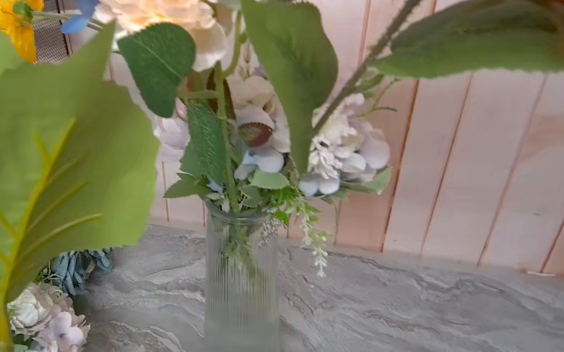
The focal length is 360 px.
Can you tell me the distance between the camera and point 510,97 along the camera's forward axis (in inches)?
20.05

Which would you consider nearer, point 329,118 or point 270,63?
point 270,63

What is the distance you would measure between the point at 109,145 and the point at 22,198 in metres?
0.037

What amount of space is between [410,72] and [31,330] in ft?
1.181

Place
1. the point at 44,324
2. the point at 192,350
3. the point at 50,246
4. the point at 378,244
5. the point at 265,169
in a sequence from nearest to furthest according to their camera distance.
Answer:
the point at 50,246
the point at 265,169
the point at 44,324
the point at 192,350
the point at 378,244

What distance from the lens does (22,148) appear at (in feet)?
0.313

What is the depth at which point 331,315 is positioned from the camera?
1.579 feet

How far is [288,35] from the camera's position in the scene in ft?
0.535

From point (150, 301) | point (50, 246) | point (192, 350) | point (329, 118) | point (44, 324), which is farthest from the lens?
point (150, 301)

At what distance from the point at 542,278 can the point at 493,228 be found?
7.4 cm

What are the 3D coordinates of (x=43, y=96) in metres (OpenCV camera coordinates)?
(-0.066, -0.021, 0.087)

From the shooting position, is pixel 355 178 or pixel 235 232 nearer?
pixel 355 178

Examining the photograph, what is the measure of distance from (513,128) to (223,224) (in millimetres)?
381

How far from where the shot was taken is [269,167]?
0.263m

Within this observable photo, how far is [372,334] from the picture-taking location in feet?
1.537

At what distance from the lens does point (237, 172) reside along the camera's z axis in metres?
0.265

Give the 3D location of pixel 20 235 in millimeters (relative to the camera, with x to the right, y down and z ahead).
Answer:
(-99, 22, 117)

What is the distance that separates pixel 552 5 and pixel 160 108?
0.131m

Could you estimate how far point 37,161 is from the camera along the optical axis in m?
0.101

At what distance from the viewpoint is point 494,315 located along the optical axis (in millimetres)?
514

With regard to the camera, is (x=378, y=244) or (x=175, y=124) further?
(x=378, y=244)

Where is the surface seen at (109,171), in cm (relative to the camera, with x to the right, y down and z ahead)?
(-6.3, -0.2, 12.1)

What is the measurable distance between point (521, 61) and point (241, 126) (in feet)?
0.443
